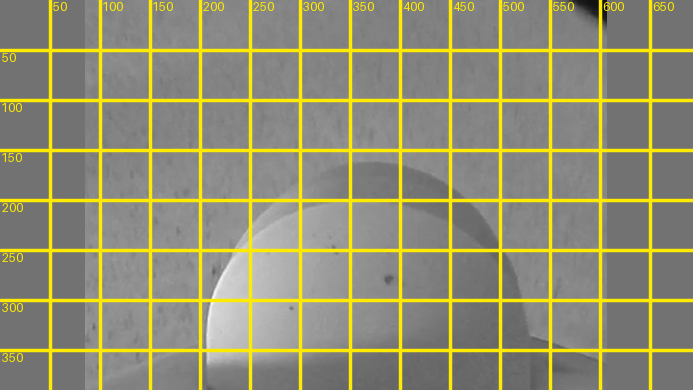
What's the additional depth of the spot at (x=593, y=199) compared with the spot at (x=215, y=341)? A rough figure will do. Behind the spot at (x=215, y=341), at a greater camera distance, sits the spot at (x=593, y=199), by 349 millimetres.
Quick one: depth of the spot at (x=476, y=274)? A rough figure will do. The distance from the camera to the spot at (x=476, y=274) is 71 millimetres.
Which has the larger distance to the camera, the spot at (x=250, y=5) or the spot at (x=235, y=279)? Of the spot at (x=250, y=5) and the spot at (x=235, y=279), the one farther from the camera is the spot at (x=250, y=5).
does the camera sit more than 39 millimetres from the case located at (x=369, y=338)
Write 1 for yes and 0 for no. 1
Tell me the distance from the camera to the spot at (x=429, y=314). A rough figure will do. The spot at (x=429, y=314) is at a depth of 71 millimetres.
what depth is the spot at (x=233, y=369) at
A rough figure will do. The camera is separated from the spot at (x=233, y=369) by 75 millimetres.
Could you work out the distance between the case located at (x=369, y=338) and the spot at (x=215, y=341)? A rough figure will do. The distance separating the case located at (x=369, y=338) and the spot at (x=215, y=341) is roughly 20 millimetres.
